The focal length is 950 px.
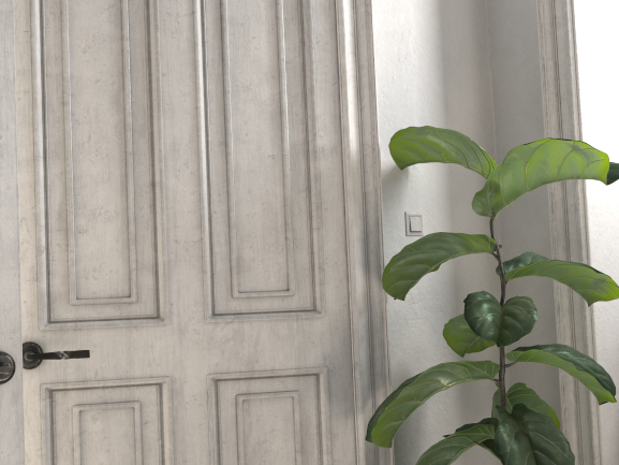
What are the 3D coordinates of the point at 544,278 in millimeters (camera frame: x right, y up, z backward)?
(800, -157, -3309)

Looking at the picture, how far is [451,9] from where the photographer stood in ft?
11.1

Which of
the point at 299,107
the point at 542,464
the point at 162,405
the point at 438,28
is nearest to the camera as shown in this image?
the point at 542,464

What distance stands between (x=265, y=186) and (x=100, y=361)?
0.74m

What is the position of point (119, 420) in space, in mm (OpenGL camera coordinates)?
(-564, -558, -2802)

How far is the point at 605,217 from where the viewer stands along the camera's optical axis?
128 inches

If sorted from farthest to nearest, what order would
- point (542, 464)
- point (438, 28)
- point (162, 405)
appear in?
point (438, 28)
point (162, 405)
point (542, 464)

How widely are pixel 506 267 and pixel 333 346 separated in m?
0.58

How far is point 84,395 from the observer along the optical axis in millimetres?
2777

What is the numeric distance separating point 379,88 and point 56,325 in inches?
50.4

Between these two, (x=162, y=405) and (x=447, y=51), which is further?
(x=447, y=51)

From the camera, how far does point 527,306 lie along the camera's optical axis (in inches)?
105

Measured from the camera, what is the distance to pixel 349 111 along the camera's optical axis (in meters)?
3.02

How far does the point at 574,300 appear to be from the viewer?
3210 mm

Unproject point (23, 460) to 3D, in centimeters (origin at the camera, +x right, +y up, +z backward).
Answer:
(-71, -56, -231)

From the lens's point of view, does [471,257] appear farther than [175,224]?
Yes

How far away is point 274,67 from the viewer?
118 inches

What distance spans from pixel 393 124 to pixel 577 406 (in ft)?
3.64

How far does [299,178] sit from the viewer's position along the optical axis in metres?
3.00

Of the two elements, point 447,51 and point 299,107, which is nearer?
point 299,107

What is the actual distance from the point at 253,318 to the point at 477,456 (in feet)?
3.23

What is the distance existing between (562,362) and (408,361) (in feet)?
1.76

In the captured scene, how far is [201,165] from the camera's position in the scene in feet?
9.49
